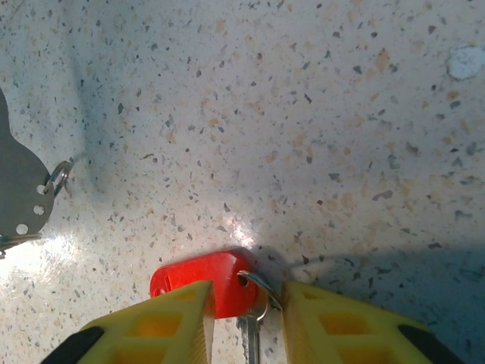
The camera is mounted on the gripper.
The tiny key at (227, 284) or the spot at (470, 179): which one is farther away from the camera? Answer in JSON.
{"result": "tiny key at (227, 284)"}

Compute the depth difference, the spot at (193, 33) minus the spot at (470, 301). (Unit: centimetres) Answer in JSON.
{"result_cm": 3.2}

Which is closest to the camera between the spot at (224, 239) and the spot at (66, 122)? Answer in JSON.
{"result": "spot at (224, 239)"}

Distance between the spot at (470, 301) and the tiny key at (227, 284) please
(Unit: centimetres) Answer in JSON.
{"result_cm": 6.6}

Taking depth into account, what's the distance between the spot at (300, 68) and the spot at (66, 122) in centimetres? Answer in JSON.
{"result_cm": 11.4}

